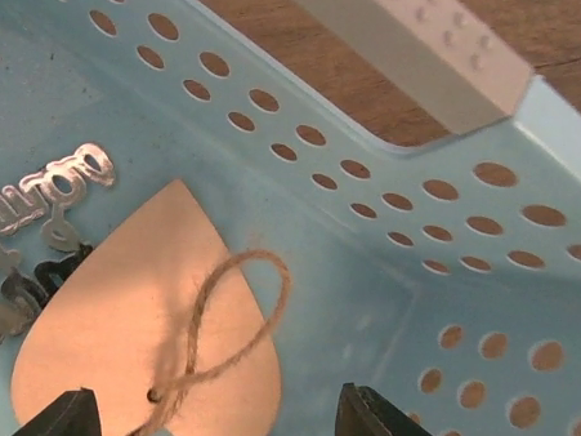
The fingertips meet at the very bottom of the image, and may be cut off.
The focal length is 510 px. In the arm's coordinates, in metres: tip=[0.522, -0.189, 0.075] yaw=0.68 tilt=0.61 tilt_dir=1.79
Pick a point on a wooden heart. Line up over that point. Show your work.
Wooden heart: at (110, 336)
Going straight down, the gripper lands at: (172, 379)
Error right in the picture ≈ -0.016 m
Error up in the picture ≈ 0.012 m
Picture right, in the arm's axes = (cos(yaw), sin(yaw)) = (cos(0.68), sin(0.68)) = (0.778, 0.629)
Picture up, in the arm's axes = (-sin(yaw), cos(yaw)) = (-0.629, 0.778)
Move = error right × picture right + error up × picture up = -0.016 × (0.778, 0.629) + 0.012 × (-0.629, 0.778) = (-0.020, -0.001) m
Target = tip + move = (0.522, -0.189) + (-0.020, -0.001) = (0.502, -0.190) m
Length of the move = √((-0.020)² + (-0.001)²) = 0.02002 m
Lined up before moving (within 0.02 m)? 0.02002 ≥ 0.02, so no
